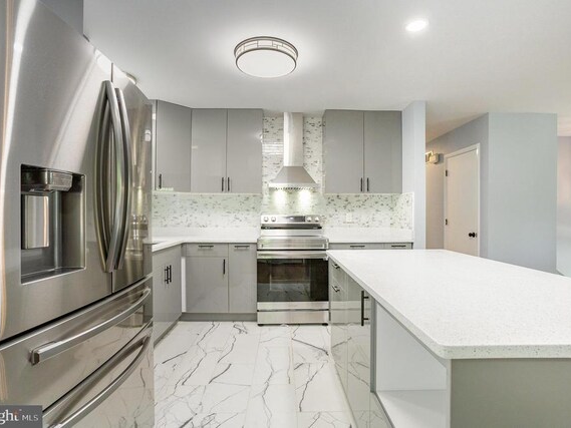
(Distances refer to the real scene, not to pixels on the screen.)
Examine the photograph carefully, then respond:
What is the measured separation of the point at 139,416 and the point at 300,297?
6.77 ft

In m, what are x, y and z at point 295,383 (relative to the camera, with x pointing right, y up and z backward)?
(0.07, -1.21, -2.12)

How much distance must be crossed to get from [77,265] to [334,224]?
128 inches

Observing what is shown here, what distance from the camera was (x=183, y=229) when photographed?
3905mm

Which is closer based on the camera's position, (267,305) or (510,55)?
(510,55)

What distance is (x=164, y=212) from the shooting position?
391 cm

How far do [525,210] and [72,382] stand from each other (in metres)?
4.74

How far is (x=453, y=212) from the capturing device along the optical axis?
4.57m

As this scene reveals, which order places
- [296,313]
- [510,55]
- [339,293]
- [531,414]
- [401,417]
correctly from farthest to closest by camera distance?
[296,313]
[510,55]
[339,293]
[401,417]
[531,414]

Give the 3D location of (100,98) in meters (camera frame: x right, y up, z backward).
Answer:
(-0.64, 0.40, -1.04)

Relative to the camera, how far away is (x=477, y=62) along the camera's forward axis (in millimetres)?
2466

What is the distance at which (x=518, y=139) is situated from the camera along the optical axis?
376 centimetres

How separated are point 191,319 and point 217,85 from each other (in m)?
2.54

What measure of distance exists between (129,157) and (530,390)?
4.48 ft

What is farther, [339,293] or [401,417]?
[339,293]

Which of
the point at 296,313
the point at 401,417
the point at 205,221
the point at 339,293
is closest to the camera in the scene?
the point at 401,417

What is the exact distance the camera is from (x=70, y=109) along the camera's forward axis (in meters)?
0.92

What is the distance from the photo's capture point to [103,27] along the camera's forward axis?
6.79 ft

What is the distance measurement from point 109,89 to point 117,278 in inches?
27.3

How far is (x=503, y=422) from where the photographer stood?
0.65 meters

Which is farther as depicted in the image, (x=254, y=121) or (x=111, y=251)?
(x=254, y=121)

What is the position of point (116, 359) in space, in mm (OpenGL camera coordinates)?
(-641, -555, -1152)

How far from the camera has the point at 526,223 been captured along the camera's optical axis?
376 centimetres
